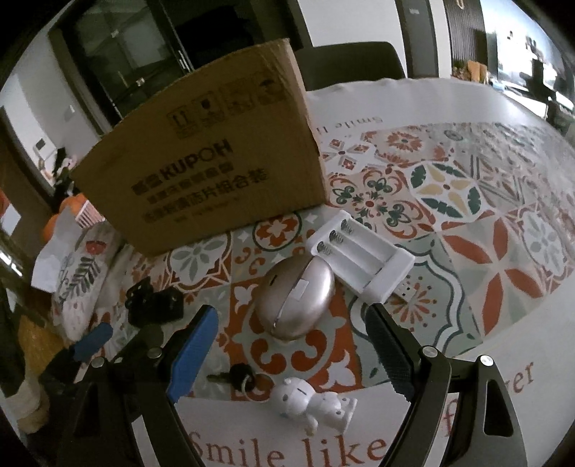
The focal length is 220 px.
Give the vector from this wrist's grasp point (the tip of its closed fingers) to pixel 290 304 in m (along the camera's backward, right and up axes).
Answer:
(-0.001, -0.002, 0.002)

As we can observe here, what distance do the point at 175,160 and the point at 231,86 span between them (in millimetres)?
72

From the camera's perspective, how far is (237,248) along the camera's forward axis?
0.686 feet

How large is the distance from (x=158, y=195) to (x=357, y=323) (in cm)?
19.2

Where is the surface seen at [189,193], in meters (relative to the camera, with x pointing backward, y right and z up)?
(-0.174, -0.087, 0.046)

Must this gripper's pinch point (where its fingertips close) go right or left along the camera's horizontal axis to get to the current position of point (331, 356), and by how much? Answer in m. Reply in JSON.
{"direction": "right", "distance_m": 0.026}

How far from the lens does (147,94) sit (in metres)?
0.99

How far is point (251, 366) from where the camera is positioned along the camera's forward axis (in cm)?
14.0

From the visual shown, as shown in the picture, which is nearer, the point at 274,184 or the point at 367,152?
the point at 274,184

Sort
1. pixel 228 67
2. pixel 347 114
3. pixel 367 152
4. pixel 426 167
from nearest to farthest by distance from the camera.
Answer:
pixel 228 67, pixel 426 167, pixel 367 152, pixel 347 114

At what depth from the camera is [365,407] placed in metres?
0.10

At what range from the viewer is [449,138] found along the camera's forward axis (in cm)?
22.3

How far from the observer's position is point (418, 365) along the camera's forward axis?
2.46 inches

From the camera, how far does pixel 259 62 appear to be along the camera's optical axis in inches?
3.88

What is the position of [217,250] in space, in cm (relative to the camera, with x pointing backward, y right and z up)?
(-21.5, -7.4, -0.3)

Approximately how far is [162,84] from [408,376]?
66.38 inches

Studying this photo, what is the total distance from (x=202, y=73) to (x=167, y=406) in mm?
165

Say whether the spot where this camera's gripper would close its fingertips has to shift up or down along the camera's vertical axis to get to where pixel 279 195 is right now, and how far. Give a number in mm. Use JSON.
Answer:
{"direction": "up", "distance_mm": 82}

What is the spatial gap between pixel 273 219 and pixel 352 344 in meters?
0.14

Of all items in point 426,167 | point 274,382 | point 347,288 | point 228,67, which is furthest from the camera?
point 426,167

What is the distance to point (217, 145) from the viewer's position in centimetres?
14.3

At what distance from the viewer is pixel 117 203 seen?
0.537 feet

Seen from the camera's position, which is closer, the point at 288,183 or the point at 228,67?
the point at 228,67

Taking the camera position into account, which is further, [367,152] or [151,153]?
[367,152]

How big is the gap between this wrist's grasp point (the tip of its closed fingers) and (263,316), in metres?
0.02

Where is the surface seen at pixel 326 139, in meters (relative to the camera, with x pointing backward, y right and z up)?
(-0.283, 0.049, 0.151)

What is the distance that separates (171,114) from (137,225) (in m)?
0.13
